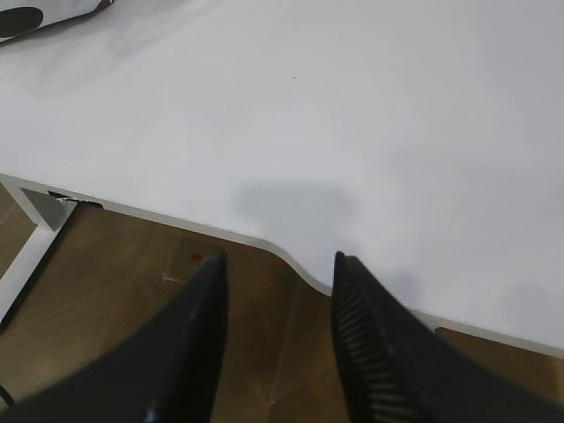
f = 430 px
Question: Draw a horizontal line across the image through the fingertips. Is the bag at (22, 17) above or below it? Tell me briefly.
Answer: In the image, the bag at (22, 17) is above the fingertips.

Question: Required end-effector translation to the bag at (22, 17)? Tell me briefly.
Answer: 24.4 cm to the left, 5.6 cm up and 36.5 cm forward.

